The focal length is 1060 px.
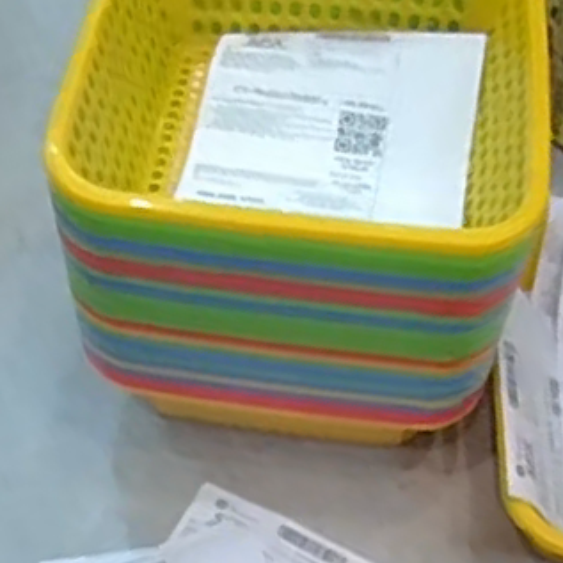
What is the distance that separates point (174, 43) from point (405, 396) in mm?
245

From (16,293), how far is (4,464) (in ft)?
0.395

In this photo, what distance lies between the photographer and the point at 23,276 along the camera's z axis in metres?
0.702

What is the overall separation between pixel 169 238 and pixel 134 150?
0.094 metres

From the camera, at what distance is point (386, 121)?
574mm

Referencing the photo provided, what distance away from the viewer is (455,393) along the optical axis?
52.9cm

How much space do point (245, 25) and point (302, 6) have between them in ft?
0.114

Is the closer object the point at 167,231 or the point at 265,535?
the point at 167,231

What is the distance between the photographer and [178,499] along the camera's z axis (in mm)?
616

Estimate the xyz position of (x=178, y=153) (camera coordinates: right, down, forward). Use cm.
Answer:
(-5.6, -6.9, 57.8)

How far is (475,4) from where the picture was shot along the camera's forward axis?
589 mm

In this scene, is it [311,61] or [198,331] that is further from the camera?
[311,61]

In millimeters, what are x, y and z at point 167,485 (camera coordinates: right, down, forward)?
(-67, 121, 623)

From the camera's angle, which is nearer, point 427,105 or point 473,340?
point 473,340

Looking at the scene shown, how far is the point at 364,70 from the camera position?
58.7cm

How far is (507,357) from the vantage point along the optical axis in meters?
0.579

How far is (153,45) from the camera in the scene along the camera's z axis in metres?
0.595

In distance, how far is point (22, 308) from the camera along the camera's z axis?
690 mm

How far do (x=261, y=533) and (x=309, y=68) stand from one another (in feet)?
0.867

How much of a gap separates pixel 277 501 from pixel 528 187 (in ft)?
0.844

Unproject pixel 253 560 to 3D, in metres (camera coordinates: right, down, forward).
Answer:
(-0.016, 0.156, 0.590)
